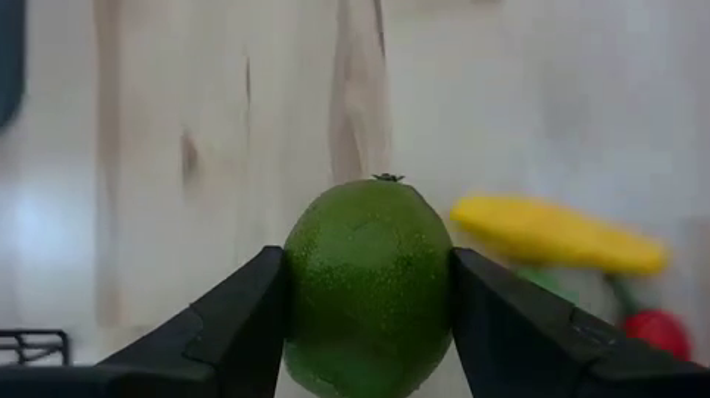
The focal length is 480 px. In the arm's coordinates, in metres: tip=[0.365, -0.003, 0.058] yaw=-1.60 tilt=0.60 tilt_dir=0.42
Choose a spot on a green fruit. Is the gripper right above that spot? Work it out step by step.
Green fruit: at (368, 245)
Spot straight below the gripper: (368, 266)
Gap right in the picture ≈ 0.003 m
Gap up in the picture ≈ 0.004 m
Picture right, in the arm's axes = (cos(yaw), sin(yaw)) = (cos(-1.60), sin(-1.60)) = (-0.029, -1.000)
Picture up, in the arm's axes = (-sin(yaw), cos(yaw)) = (1.000, -0.029)
Move = gap right × picture right + gap up × picture up = 0.003 × (-0.029, -1.000) + 0.004 × (1.000, -0.029) = (0.004, -0.003) m
Goal = tip + move = (0.365, -0.003) + (0.004, -0.003) = (0.369, -0.006) m
Length of the move = √(0.004² + (-0.003)²) = 0.005 m
Lined up (within 0.02 m)? 0.005 < 0.02, so yes
